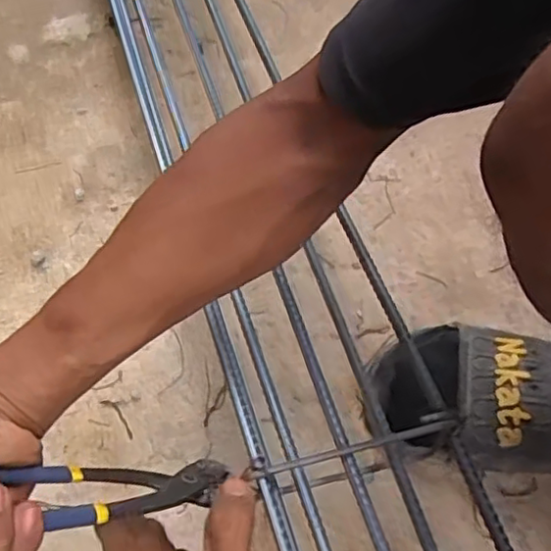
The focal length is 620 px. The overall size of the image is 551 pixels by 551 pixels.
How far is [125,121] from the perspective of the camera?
0.607m

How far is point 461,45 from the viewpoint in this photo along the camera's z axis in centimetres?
26.6

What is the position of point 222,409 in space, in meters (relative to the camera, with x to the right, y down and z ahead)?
(-0.045, 0.105, 0.497)

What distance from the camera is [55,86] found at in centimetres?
61.8

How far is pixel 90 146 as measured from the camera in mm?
588

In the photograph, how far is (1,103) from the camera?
596mm

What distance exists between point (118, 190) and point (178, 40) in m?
0.197

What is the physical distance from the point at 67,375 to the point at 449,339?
1.052 ft

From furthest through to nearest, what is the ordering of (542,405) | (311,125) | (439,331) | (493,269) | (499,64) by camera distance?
(493,269)
(439,331)
(542,405)
(311,125)
(499,64)

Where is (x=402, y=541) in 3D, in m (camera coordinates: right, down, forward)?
(0.089, 0.194, 0.491)

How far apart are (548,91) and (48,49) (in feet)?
1.897

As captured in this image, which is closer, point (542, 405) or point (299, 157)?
point (299, 157)

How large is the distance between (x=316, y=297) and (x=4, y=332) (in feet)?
0.885

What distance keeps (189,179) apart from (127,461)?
0.252 m

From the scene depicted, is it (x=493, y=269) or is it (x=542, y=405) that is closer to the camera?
(x=542, y=405)

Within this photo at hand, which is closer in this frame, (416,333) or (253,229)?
(253,229)

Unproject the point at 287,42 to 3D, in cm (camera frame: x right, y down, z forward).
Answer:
(1.2, -26.3, 69.5)

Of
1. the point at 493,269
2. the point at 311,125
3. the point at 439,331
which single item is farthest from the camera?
the point at 493,269

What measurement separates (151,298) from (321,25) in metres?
0.506

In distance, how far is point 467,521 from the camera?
506 mm

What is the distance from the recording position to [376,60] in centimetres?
27.6

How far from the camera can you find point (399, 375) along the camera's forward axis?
21.33 inches

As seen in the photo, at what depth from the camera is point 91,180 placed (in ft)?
1.873
